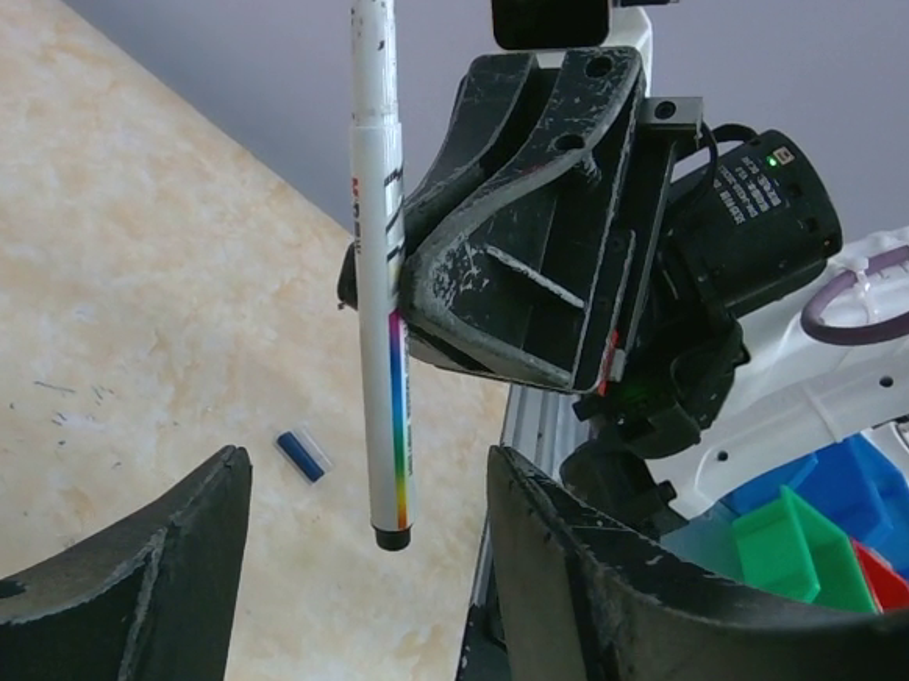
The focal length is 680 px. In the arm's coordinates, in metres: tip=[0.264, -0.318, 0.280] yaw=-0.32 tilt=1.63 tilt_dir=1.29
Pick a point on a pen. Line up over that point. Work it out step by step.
Pen: pixel (377, 128)
Where the gripper would land: (367, 462)
Error right in the picture ≈ -0.032 m
Error up in the picture ≈ 0.026 m
Picture right, in the arm's axes = (cos(yaw), sin(yaw)) = (cos(-0.32), sin(-0.32)) = (0.949, -0.315)
Picture up, in the arm's axes = (-sin(yaw), cos(yaw)) = (0.315, 0.949)
Move = error right * picture right + error up * picture up = -0.032 * (0.949, -0.315) + 0.026 * (0.315, 0.949) = (-0.022, 0.035) m
Goal = tip + move = (0.264, -0.318) + (-0.022, 0.035) = (0.242, -0.283) m
Length of the move = sqrt((-0.022)^2 + 0.035^2) = 0.041 m
Lined up to begin with (within 0.02 m)? 0.041 >= 0.02, so no
